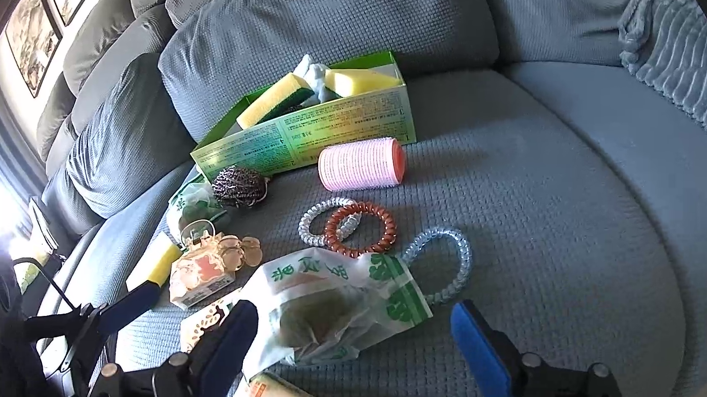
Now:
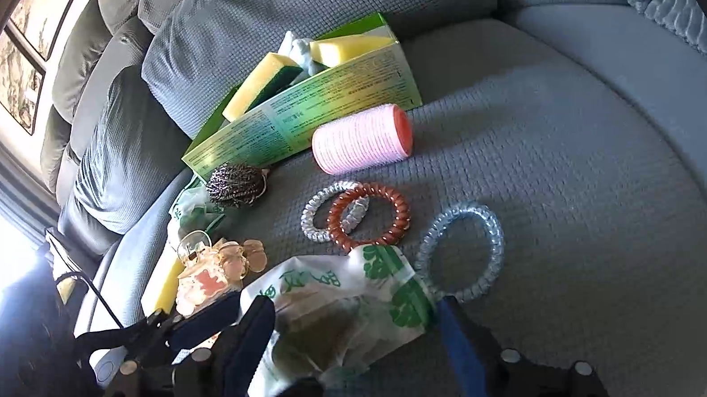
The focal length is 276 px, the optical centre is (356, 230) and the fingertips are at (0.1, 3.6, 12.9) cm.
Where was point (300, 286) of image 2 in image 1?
[314, 270]
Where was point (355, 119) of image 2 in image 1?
[358, 145]
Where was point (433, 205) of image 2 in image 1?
[415, 225]
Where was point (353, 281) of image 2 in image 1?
[359, 278]
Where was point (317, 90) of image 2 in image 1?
[328, 115]
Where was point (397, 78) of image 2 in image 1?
[399, 115]
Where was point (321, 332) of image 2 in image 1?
[326, 310]
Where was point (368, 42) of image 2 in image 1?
[378, 80]
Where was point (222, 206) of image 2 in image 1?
[223, 204]
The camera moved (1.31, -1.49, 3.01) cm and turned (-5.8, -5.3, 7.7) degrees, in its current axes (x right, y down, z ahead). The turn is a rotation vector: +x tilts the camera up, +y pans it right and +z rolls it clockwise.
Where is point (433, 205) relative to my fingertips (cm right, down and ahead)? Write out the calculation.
Same point in image 1: (415, 225)
Lens distortion: too large to triangulate
Depth ≈ 17.1 cm
Right of the camera = (x - centre x) × depth / focal length = (433 - 356) × 17.1 / 276 = 4.8 cm
Down from the camera = (y - centre y) × depth / focal length = (205 - 230) × 17.1 / 276 = -1.5 cm
From the fingertips = (right, down, depth) - fingertips = (4.8, -1.5, 17.1) - (0.1, 3.6, 12.9) = (4.7, -5.1, 4.2) cm
Between the fingers? no
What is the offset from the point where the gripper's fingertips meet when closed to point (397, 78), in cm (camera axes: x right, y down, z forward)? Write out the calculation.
Same point in image 1: (399, 115)
Lens distortion: too large to triangulate
Depth ≈ 21.2 cm
Right of the camera ≈ 3.6 cm
Down from the camera ≈ -13.2 cm
From the fingertips = (right, down, depth) - fingertips = (3.6, -13.2, 21.2) - (0.1, 3.6, 12.9) = (3.5, -16.8, 8.3) cm
Between the fingers? no
